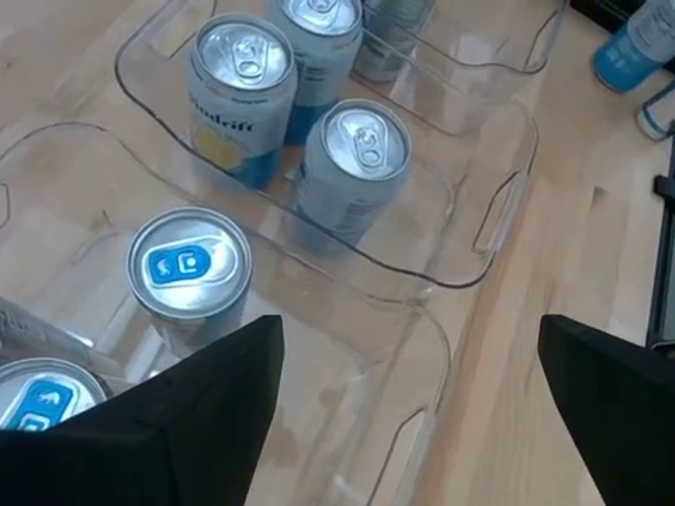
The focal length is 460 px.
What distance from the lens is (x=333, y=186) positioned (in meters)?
0.271

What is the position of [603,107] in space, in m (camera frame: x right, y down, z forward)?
(0.315, -0.173, 0.514)

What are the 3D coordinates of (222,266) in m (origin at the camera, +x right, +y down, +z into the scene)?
(-0.051, 0.006, 0.210)

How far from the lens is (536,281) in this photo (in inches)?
16.16

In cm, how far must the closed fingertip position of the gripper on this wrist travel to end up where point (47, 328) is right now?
22.4

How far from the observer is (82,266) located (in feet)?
1.067

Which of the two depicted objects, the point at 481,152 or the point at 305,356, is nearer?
the point at 305,356

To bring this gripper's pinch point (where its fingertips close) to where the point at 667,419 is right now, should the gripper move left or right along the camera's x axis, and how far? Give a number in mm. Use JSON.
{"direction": "right", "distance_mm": 31}

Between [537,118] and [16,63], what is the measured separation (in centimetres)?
47.5

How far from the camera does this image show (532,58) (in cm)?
51.1

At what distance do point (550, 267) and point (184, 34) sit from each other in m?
0.393

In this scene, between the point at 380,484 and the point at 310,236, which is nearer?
the point at 380,484

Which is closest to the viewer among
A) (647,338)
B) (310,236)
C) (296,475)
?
(296,475)

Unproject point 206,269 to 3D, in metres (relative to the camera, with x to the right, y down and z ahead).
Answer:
(-0.058, 0.007, 0.207)

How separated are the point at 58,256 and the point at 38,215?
0.109 ft

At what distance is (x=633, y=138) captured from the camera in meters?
0.511

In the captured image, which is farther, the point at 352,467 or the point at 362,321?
the point at 362,321

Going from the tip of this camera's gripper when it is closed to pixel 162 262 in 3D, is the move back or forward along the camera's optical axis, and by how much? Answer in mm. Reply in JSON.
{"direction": "forward", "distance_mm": 96}

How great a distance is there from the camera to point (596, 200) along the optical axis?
18.26 inches

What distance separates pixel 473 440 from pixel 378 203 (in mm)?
206

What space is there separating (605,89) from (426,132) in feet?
0.872

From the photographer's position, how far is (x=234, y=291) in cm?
20.8

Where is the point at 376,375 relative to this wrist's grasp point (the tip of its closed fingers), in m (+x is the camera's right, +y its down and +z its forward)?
(0.011, 0.074, 0.239)

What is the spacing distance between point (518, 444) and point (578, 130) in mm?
348

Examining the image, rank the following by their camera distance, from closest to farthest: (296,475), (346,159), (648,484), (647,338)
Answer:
(648,484) < (346,159) < (296,475) < (647,338)

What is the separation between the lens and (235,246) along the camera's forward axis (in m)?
0.216

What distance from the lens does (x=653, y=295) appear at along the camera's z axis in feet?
1.443
